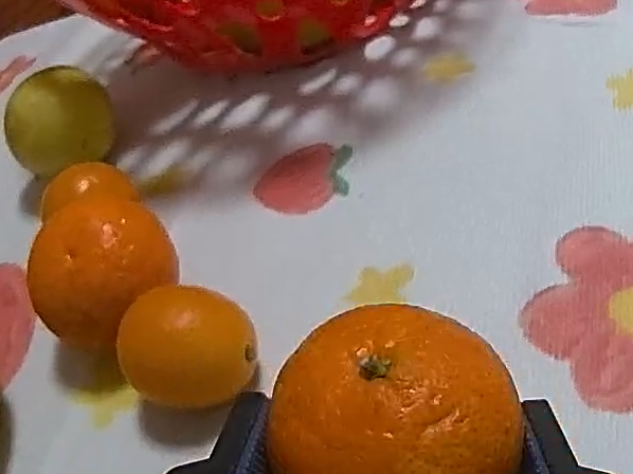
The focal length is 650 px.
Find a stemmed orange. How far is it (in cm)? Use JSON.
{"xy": [394, 429], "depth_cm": 9.5}
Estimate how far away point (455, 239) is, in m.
0.18
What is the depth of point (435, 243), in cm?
18.1
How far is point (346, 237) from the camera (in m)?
0.19
